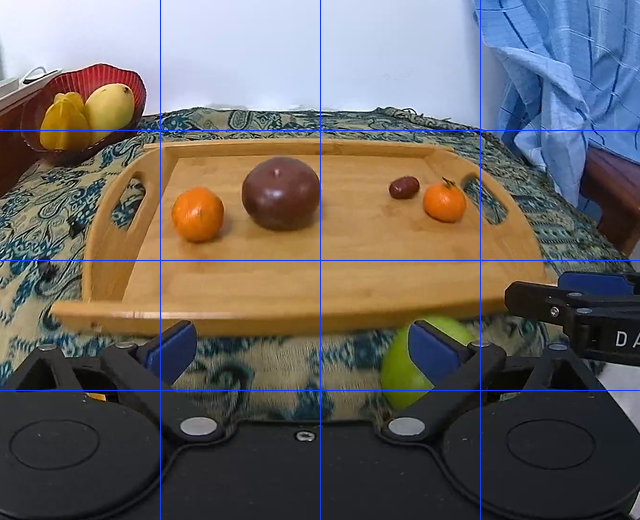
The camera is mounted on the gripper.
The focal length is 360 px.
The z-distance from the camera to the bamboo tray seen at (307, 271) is 0.26 meters.
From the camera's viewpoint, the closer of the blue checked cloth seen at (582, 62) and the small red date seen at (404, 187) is the small red date.
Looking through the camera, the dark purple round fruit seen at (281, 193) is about 0.26 meters away.
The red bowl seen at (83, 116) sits 0.37 meters from the camera.
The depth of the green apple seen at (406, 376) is 0.17 meters.
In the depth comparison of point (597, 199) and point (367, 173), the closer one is point (367, 173).
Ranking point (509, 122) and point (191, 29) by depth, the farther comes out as point (509, 122).
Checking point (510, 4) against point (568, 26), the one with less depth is point (568, 26).
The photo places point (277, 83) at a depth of 0.65 meters.
